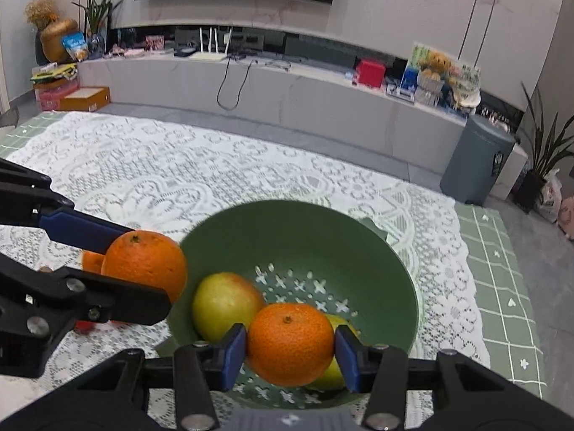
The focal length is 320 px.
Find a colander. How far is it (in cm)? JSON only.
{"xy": [306, 253], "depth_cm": 32.2}
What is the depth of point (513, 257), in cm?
43.6
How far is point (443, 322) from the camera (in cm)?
32.4
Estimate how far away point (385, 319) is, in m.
0.26
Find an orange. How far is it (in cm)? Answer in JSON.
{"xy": [290, 338], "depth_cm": 13.8}
